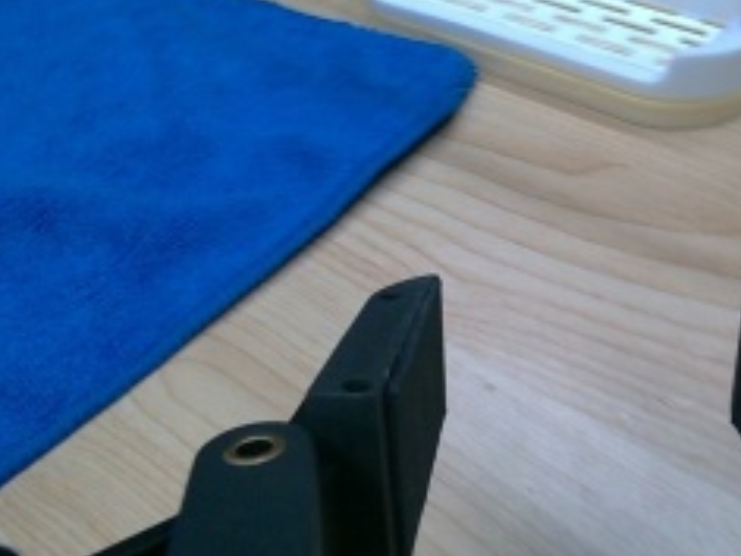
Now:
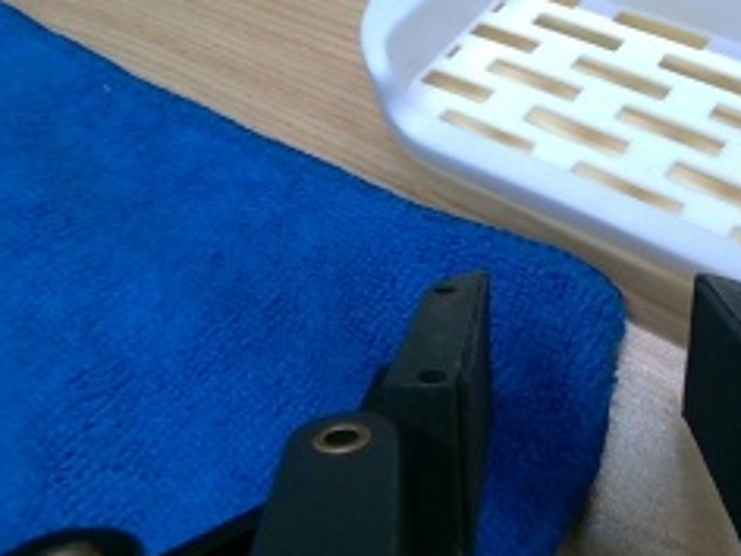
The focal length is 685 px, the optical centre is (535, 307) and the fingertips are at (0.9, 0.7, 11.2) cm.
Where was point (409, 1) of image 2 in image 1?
out of view
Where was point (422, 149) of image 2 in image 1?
[382, 4]
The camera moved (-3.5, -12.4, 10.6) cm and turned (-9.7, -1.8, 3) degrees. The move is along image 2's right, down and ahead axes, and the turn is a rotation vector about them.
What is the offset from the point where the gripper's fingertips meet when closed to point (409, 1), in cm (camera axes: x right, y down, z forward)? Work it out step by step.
Match in image 1: out of view, so can't triangulate
Depth by eye ≈ 13.9 cm
Right of the camera = (x - centre x) * depth / focal length = (409 - 535) * 13.9 / 685 = -2.6 cm
Down from the camera = (y - centre y) * depth / focal length = (1 - 307) * 13.9 / 685 = -6.2 cm
From the fingertips = (right, down, depth) - fingertips = (-2.6, -6.2, 13.9) - (0.9, 0.7, 11.2) = (-3.5, -6.9, 2.7) cm
Would the fingertips close on that exact spot? no
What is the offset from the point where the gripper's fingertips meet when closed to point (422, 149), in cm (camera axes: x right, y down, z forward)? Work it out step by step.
Match in image 1: (382, 4)
Lens distortion: small
With the camera's turn undone = (382, 4) rotated by (9.7, 1.8, -3) degrees = (371, -135)
Shift in y = -135 - 149 = -284 px
Pixels from centre = -135 - 307 = -442 px
Depth = (focal length * move down - pixels from centre * move ahead) / shift = (685 * (-12.4) - (-442) * 10.6) / (-284) = (-8494 - (-4685.2)) / (-284) = -3808.8 / (-284) = 13.4 cm
Right of the camera = (x - centre x) * depth / focal length = (422 - 535) * 13.4 / 685 = -2.2 cm
Down from the camera = (y - centre y) * depth / focal length = (149 - 307) * 13.4 / 685 = -3.1 cm
From the fingertips = (right, down, depth) - fingertips = (-2.2, -3.1, 13.4) - (0.9, 0.7, 11.2) = (-3.1, -3.8, 2.2) cm
Would the fingertips close on that exact spot? no
